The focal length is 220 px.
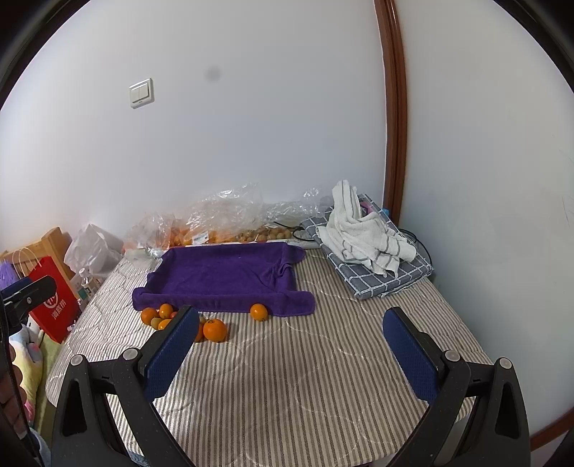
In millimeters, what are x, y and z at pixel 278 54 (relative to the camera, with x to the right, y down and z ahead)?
(-35, -548, 464)

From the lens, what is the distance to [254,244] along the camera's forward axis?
0.572 meters

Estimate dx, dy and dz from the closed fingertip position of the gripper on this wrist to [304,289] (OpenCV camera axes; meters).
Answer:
(0.028, 0.059, 0.334)

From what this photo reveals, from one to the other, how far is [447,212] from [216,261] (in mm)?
618

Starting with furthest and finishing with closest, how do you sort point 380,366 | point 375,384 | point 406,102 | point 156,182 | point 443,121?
point 156,182, point 406,102, point 443,121, point 380,366, point 375,384

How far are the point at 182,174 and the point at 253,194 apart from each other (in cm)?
24.9

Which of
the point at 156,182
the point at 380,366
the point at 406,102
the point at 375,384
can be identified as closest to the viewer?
the point at 375,384

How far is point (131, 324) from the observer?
36.3cm

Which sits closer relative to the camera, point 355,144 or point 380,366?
point 380,366

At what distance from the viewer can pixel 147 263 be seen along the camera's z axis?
22.45 inches

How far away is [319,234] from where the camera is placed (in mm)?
551

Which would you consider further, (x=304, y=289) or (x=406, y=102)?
(x=406, y=102)

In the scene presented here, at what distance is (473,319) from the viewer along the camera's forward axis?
0.365m

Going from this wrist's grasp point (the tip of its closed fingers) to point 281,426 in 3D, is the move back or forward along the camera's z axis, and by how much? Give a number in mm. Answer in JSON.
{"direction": "forward", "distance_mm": 88}

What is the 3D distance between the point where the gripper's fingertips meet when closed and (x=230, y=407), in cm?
23.7

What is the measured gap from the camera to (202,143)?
58.2cm

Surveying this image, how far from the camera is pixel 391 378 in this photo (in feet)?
0.862

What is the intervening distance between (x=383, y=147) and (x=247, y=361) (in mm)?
714

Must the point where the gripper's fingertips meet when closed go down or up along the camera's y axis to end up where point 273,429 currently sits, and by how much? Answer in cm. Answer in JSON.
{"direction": "down", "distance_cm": 20.5}

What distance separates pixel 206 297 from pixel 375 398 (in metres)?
0.343

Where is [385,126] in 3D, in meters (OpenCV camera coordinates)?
(0.308, -0.385, 0.603)

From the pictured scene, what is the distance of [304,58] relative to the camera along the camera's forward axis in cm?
47.7

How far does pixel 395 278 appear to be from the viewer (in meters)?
0.436

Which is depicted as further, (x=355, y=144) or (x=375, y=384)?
(x=355, y=144)

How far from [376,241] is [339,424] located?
37.5cm

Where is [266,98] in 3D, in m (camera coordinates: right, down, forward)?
(-0.071, -0.420, 0.537)

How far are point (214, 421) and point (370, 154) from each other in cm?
78.3
